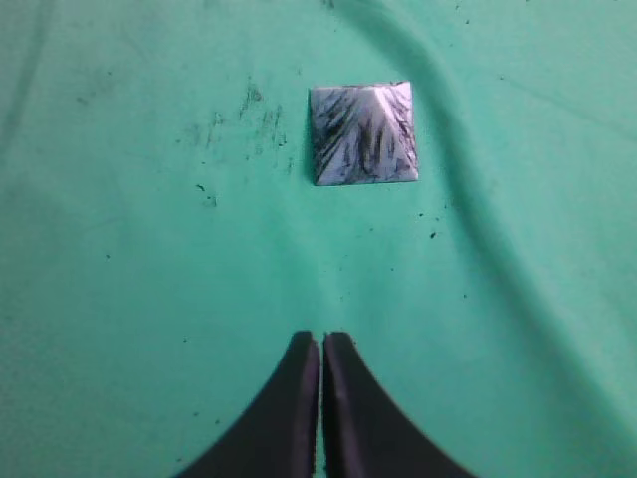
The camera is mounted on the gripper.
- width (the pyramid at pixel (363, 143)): 6 centimeters
